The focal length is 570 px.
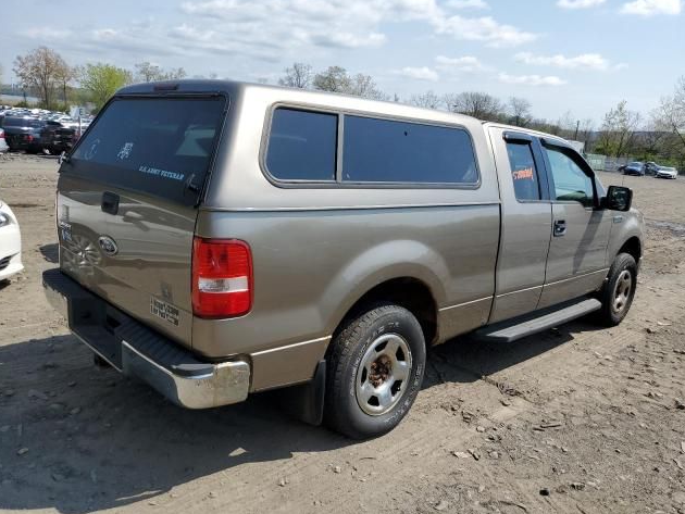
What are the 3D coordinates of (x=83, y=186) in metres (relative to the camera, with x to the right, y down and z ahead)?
(-1.54, -0.42, 3.40)

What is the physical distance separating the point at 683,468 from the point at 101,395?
367 centimetres

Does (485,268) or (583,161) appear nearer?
(485,268)

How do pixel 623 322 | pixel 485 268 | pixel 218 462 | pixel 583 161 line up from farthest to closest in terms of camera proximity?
1. pixel 623 322
2. pixel 583 161
3. pixel 485 268
4. pixel 218 462

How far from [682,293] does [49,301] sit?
757cm

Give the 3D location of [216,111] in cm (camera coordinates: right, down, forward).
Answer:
(-62, -72, 282)

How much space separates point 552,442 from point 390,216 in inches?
71.1

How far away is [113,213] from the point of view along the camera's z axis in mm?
3059

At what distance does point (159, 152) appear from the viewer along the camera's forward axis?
10.0 feet

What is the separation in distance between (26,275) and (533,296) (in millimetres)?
5186

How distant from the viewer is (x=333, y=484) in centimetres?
306

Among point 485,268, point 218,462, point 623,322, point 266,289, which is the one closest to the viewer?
point 266,289

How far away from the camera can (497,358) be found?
5.01m

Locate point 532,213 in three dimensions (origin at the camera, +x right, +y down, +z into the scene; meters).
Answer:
(1.42, -0.33, 4.29)

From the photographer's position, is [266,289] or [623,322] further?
[623,322]

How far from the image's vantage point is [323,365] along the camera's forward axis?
10.1 feet

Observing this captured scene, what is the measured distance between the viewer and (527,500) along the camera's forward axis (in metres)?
3.03

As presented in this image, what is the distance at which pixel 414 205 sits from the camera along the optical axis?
3376 mm

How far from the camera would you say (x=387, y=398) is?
3529 mm

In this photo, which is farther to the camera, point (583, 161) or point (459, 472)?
point (583, 161)

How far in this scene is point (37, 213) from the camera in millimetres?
9890

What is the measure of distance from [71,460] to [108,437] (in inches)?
10.2

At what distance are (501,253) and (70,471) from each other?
2997 mm
